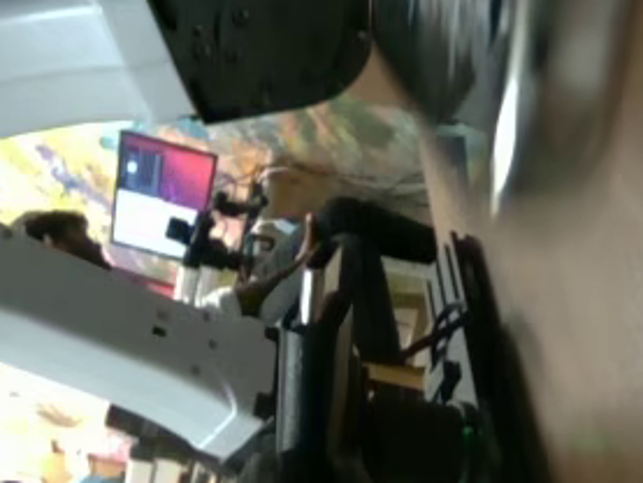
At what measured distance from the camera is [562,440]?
410 millimetres

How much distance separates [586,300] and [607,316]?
0.081ft

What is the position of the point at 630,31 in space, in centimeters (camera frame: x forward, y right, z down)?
(42.9, 17.7, -12.1)

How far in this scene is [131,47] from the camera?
0.24 meters

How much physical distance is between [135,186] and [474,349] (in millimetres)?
1797

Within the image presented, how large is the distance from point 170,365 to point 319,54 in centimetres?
20.6

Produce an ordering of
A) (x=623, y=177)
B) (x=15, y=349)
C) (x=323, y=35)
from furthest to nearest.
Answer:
(x=623, y=177)
(x=15, y=349)
(x=323, y=35)

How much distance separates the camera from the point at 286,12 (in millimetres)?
222

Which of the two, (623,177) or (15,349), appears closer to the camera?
(15,349)

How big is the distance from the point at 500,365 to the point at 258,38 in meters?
0.33

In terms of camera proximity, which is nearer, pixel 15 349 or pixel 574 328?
pixel 15 349

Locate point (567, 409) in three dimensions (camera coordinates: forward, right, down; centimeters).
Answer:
(41.2, 13.4, 9.1)

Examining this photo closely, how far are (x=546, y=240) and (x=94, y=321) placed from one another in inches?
10.98

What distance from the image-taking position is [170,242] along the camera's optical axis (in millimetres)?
2201

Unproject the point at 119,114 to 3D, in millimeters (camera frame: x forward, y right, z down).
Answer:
(257, -69, -44)

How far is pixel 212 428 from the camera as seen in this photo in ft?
1.30

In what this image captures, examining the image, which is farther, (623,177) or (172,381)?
(623,177)

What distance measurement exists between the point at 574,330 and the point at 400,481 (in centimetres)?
13.1

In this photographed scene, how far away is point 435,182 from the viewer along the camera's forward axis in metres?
0.73

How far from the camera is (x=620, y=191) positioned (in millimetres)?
405

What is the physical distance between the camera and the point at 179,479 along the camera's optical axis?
1578 millimetres

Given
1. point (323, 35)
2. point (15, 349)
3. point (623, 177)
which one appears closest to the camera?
point (323, 35)

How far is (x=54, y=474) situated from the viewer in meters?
2.95
